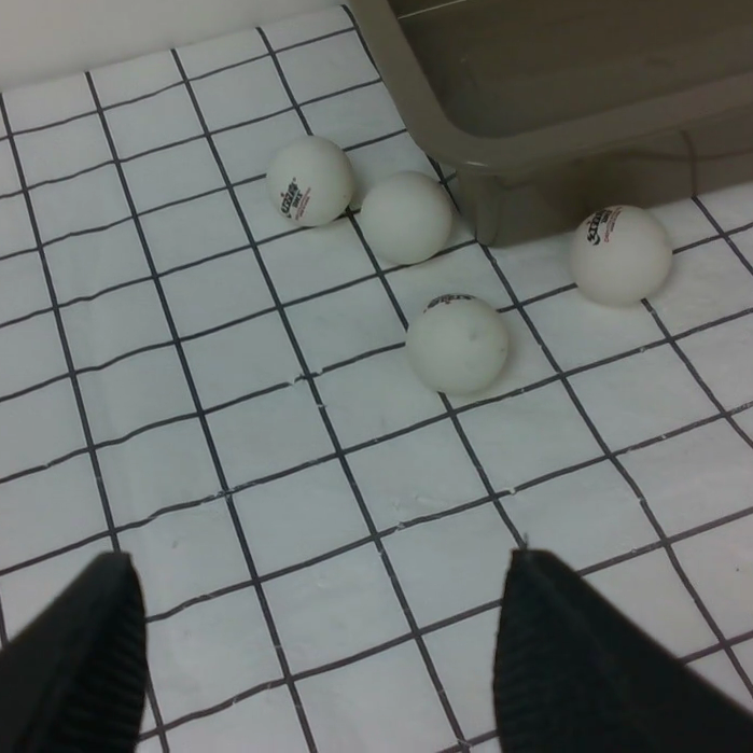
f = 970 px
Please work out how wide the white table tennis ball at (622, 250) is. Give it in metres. 0.039 m
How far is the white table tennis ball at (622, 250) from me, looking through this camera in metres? 0.386 m
